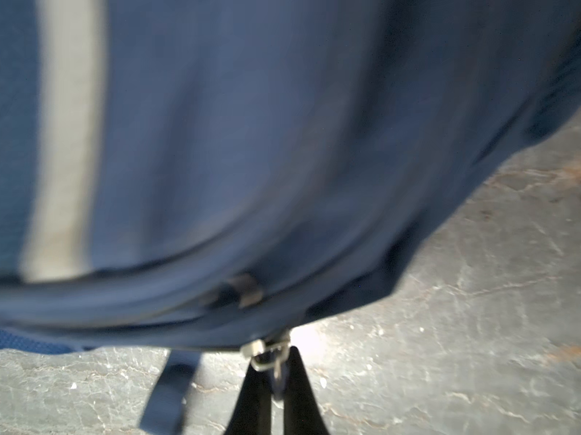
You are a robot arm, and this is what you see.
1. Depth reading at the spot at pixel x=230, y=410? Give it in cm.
18.1
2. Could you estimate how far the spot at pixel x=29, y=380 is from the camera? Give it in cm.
20.1
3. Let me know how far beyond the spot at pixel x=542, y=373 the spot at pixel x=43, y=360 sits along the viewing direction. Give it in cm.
4.1
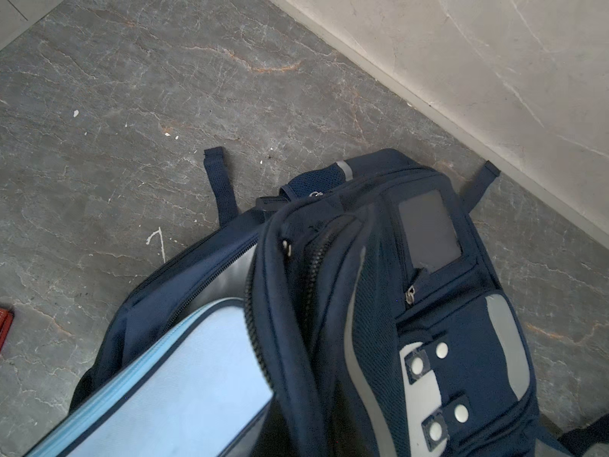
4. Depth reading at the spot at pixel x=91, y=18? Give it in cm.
40.1
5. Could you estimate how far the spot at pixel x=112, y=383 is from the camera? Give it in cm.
15.0
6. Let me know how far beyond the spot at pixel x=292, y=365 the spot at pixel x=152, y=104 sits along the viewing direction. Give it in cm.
30.2
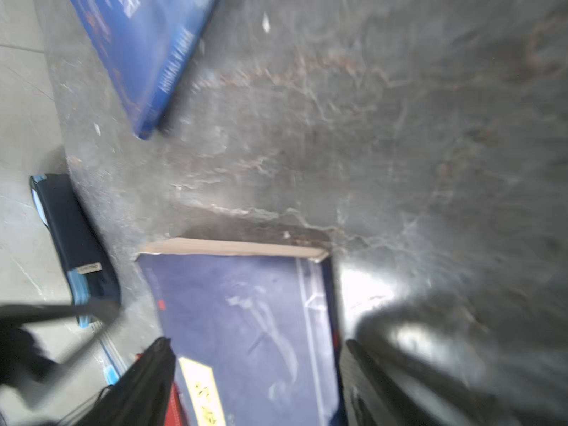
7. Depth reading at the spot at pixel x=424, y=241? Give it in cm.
8.0
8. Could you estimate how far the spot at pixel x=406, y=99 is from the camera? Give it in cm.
7.3
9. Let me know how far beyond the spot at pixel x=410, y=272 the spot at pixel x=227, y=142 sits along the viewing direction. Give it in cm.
3.3
